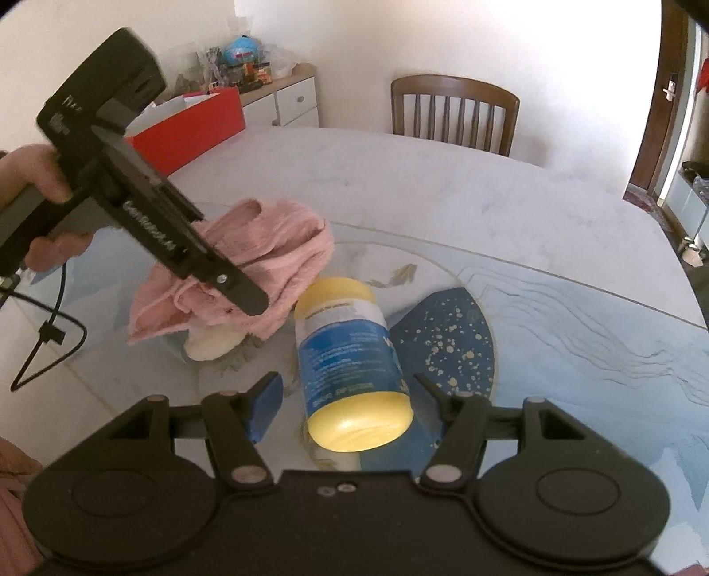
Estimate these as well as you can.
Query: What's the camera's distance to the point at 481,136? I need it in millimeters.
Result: About 1024 mm from the camera.
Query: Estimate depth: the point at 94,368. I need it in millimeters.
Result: It's 250 mm away.
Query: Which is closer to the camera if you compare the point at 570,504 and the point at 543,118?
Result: The point at 570,504.
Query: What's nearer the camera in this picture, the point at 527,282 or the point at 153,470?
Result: The point at 153,470 sits closer.
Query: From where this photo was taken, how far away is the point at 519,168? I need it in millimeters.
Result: 460 mm from the camera.
